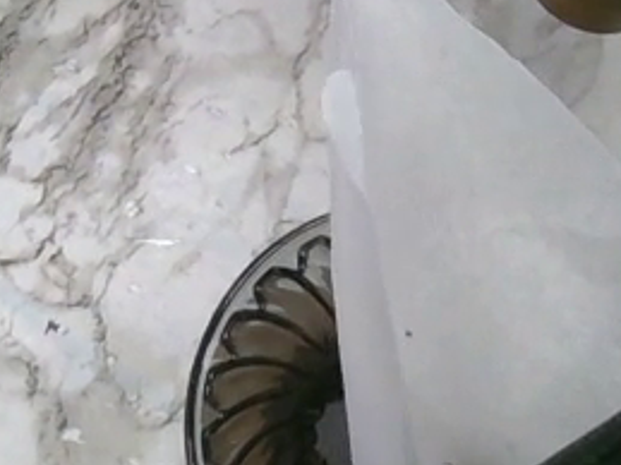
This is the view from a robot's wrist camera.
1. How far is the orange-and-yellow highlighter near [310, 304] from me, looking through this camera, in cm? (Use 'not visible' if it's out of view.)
not visible
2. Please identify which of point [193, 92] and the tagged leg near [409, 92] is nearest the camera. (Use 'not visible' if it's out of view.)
not visible
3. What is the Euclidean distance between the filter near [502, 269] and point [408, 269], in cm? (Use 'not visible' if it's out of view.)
1.6
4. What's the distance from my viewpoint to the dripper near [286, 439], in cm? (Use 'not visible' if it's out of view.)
25.4
